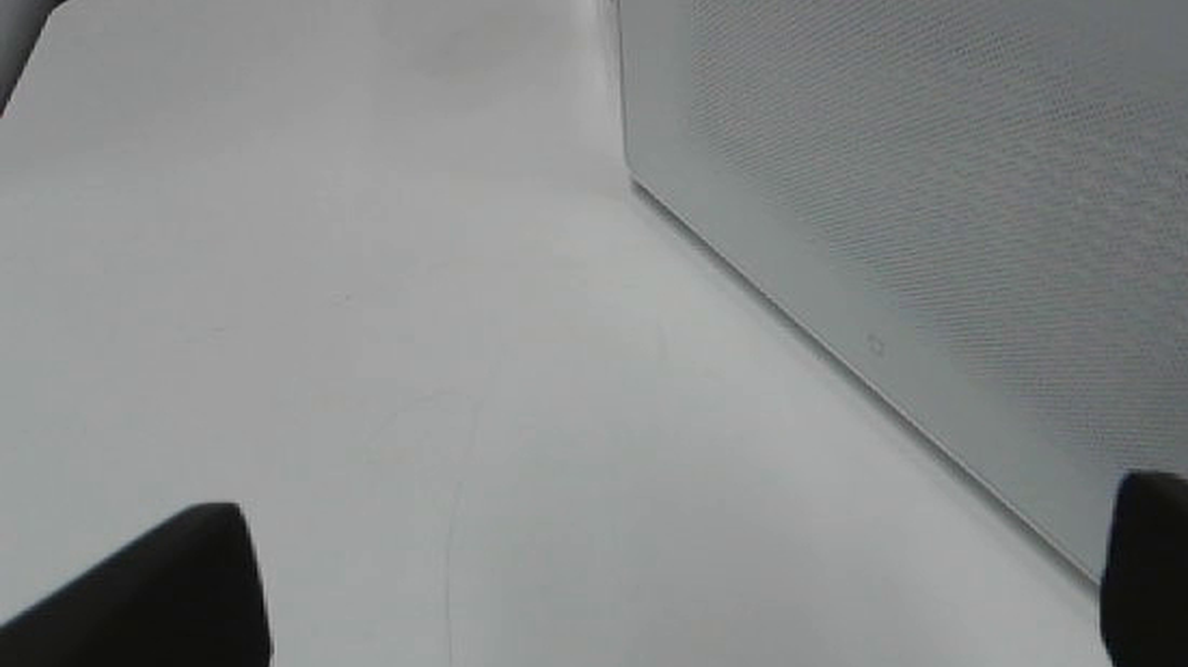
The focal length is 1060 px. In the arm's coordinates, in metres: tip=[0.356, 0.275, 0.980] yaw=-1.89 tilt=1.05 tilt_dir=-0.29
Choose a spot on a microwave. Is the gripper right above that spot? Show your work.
Microwave: at (1033, 137)
Spot straight below the gripper: below the image
Error right in the image ~ 0.099 m
Error up in the image ~ 0.193 m
Image right, in the arm's axes = (cos(yaw), sin(yaw)) = (cos(-1.89), sin(-1.89)) = (-0.314, -0.949)
Image up, in the arm's axes = (-sin(yaw), cos(yaw)) = (0.949, -0.314)
Move = error right * image right + error up * image up = 0.099 * (-0.314, -0.949) + 0.193 * (0.949, -0.314) = (0.152, -0.155) m
Target = tip + move = (0.356, 0.275) + (0.152, -0.155) = (0.508, 0.120) m
Length of the move = sqrt(0.152**2 + (-0.155)**2) = 0.217 m
Lined up (within 0.02 m)? 0.217 >= 0.02, so no
